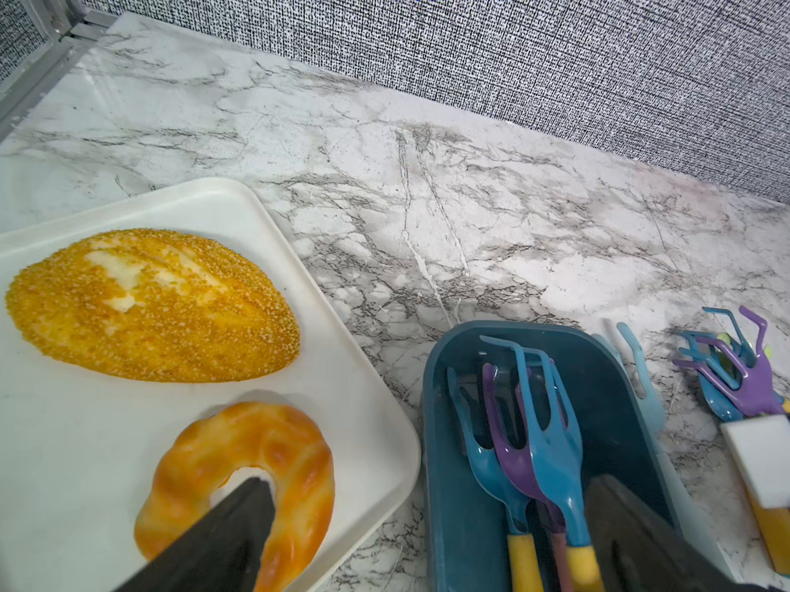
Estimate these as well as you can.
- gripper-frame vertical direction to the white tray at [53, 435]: Down.
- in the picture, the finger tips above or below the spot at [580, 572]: Above.
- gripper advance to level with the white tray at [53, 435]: 8.3 cm.
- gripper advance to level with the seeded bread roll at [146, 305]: 11.2 cm.
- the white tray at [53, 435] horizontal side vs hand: Left.
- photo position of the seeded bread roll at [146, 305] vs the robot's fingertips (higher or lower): Higher.
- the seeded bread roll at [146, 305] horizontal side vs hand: Left.
